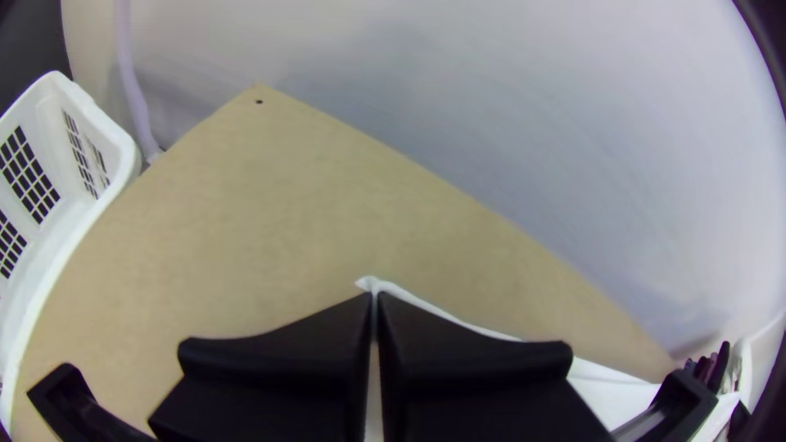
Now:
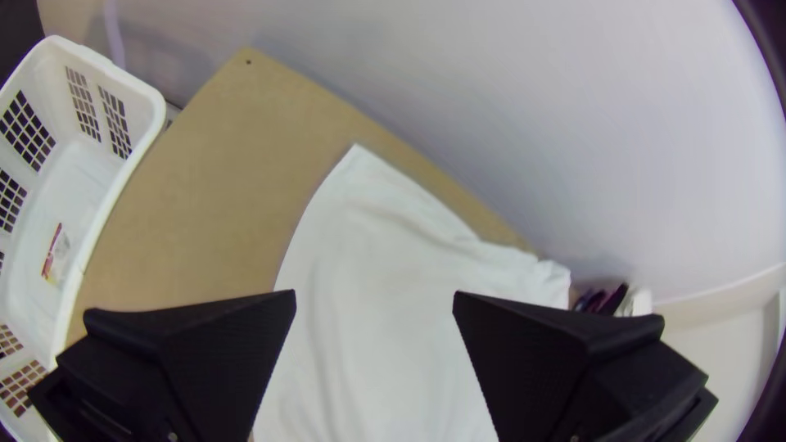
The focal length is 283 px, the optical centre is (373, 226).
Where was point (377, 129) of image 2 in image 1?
[463, 196]
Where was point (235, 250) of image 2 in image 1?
hidden
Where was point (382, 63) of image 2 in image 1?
[458, 93]
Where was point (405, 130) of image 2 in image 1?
[495, 197]
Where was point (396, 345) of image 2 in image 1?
out of view
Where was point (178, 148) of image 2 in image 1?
[134, 220]
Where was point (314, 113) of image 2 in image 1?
[362, 171]
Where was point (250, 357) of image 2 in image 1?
on the gripper
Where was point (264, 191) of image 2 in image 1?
[268, 310]
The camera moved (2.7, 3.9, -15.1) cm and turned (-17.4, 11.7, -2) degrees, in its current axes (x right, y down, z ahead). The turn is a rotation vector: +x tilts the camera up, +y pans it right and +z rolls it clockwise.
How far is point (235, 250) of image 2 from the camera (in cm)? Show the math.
In image 1: hidden, so can't triangulate
Estimated depth ≈ 26.3 cm
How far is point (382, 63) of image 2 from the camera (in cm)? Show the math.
In image 1: (458, 93)
Lens distortion: too large to triangulate
Estimated depth ≈ 35.4 cm
